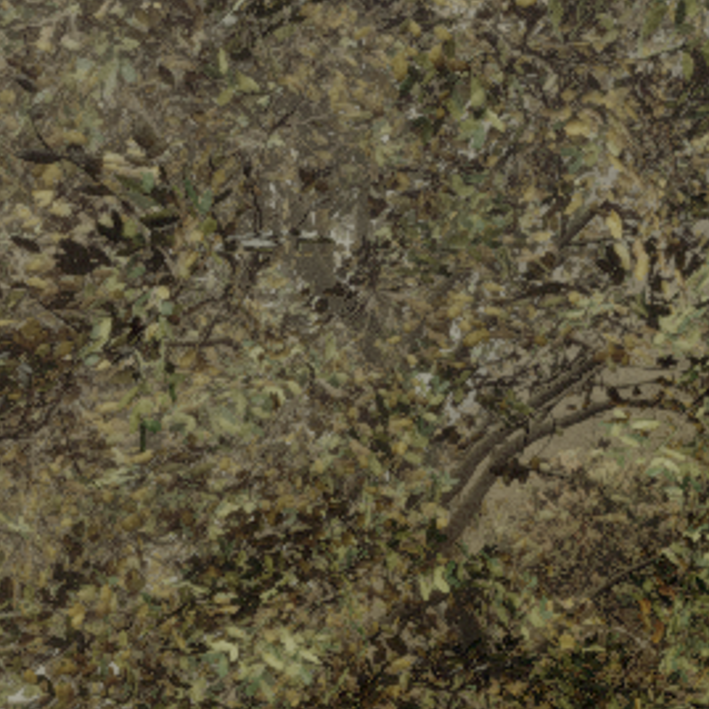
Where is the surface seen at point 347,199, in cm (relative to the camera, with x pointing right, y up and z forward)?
(-4, 152, 855)

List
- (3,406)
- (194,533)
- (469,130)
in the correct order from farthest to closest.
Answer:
1. (194,533)
2. (469,130)
3. (3,406)

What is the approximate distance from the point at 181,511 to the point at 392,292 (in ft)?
8.35

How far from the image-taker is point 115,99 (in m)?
5.75

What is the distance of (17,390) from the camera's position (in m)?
4.58

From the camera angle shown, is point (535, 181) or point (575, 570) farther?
point (575, 570)

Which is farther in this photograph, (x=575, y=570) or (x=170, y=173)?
(x=575, y=570)

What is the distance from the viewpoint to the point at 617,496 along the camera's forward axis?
13.4 metres

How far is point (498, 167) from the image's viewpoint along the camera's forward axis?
7307 millimetres

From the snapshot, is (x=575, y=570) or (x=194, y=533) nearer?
(x=194, y=533)

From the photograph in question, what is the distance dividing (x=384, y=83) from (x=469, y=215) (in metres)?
1.21

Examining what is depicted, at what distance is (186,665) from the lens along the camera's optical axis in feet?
21.1

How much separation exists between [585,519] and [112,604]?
29.5 ft

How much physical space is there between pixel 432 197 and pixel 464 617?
18.6 feet

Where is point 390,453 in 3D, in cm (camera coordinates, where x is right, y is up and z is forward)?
(32, -87, 723)

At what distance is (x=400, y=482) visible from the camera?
9.51 meters

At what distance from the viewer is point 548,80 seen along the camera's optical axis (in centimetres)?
784

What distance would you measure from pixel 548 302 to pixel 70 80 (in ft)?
14.5

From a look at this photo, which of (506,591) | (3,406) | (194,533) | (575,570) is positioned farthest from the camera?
(575,570)

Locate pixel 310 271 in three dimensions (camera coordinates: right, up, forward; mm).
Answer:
(-439, 856, 9044)

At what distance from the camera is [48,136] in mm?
4698

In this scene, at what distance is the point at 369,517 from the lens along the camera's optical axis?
649 centimetres

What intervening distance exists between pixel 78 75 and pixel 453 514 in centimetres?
646
